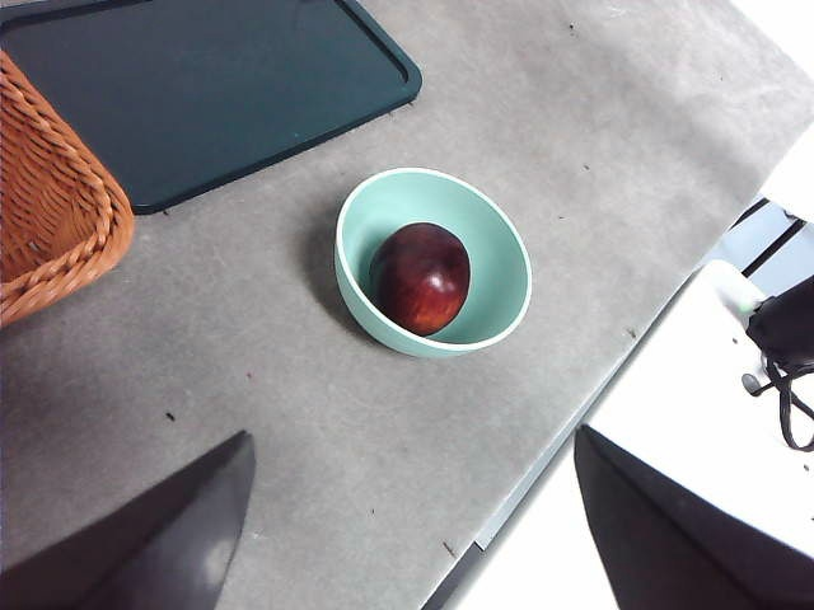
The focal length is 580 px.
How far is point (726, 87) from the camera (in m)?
0.683
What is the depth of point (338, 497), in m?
0.300
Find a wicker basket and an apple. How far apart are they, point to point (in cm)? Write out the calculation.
Wicker basket: at (66, 216), depth ≈ 27.1 cm
Apple: at (420, 267), depth ≈ 32.1 cm
Offset in the image plane ≈ 16.7 cm
Depth offset = 32.1 - 27.1 = 5.0 cm
Distance = sqrt(offset in the image plane^2 + depth offset^2) = sqrt(16.7^2 + 5.0^2) = 17.4 cm
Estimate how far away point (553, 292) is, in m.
0.425
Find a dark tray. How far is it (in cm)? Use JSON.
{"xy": [187, 94], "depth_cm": 37.8}
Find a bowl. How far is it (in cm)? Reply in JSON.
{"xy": [397, 197], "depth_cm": 36.4}
